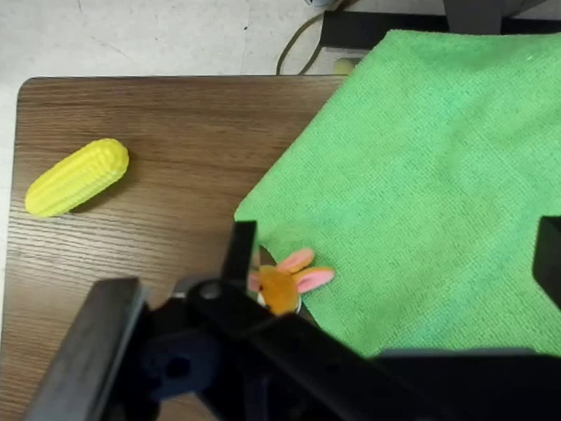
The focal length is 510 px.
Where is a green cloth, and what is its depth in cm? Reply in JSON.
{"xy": [481, 132], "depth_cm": 28.8}
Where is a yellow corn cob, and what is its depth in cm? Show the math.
Location: (91, 169)
Edge pixels: (63, 159), (88, 199)
Size in pixels = sqrt((88 - 63)**2 + (199 - 159)**2) = 47 px
Real size ~ 3.3 cm
Depth = focal length * real size / size in pixels = 510 * 3.3 / 47 = 35.8 cm
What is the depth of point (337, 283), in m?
0.318
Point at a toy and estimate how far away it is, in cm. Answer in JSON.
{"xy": [283, 280], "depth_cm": 30.9}
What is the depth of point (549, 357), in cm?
9.6
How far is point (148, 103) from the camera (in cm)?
37.6
